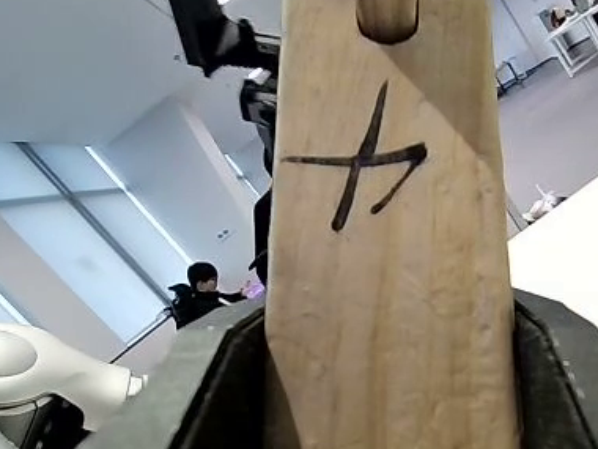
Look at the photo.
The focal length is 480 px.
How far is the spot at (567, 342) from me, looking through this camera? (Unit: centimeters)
6.3 centimeters.
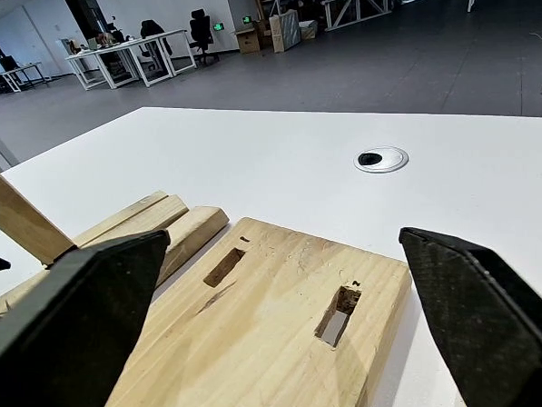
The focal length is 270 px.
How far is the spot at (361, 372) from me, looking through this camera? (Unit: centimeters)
12.2 centimeters.
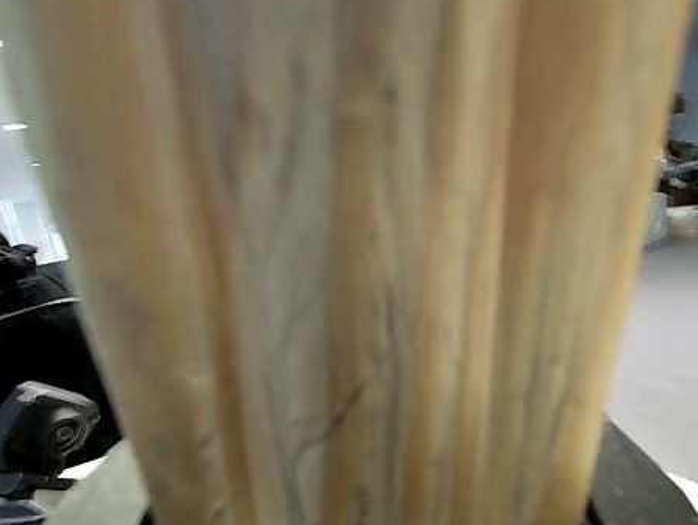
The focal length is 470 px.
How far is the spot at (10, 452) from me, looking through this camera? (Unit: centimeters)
26.3 centimeters.
